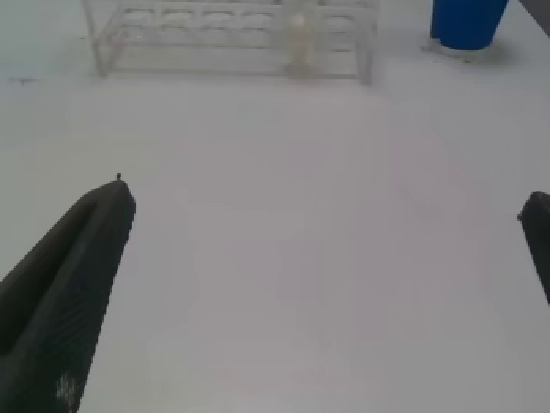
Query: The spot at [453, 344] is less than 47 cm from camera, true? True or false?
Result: True
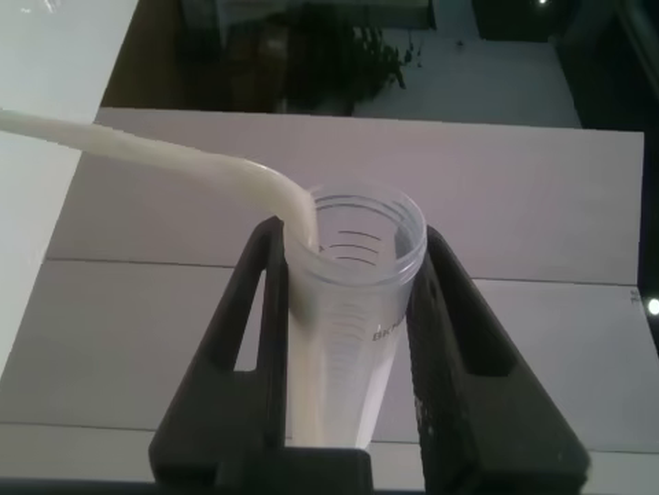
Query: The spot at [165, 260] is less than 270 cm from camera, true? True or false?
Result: True
